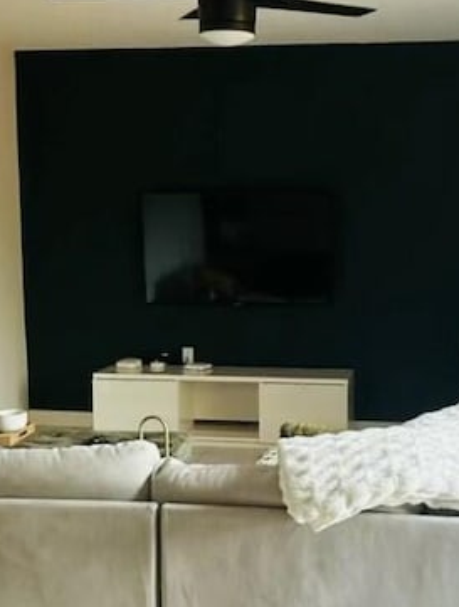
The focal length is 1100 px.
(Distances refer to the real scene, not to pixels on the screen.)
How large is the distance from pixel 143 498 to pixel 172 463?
0.45 ft

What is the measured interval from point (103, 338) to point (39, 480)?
429cm

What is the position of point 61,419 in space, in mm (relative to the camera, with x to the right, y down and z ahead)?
(-1148, 798, 7559)

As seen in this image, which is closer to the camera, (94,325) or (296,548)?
(296,548)

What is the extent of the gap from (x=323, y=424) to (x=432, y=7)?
8.26 ft

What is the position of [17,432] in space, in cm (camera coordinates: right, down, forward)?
(-100, 62, 524)

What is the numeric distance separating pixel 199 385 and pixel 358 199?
1594 mm

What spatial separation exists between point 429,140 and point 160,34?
1.78 metres

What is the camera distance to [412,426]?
3.44 metres

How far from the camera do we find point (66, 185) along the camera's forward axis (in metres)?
7.54

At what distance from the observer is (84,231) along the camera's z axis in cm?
755

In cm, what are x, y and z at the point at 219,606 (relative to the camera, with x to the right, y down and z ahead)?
(-3, 89, 318)

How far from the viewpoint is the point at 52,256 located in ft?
25.0

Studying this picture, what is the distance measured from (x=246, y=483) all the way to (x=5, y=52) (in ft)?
16.1

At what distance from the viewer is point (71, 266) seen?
24.9 ft

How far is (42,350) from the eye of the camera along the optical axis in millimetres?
7674

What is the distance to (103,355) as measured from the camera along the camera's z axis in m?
7.60

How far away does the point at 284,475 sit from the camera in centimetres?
312

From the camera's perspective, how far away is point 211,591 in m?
3.18

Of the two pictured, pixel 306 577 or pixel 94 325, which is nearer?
pixel 306 577

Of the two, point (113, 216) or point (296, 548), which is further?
point (113, 216)
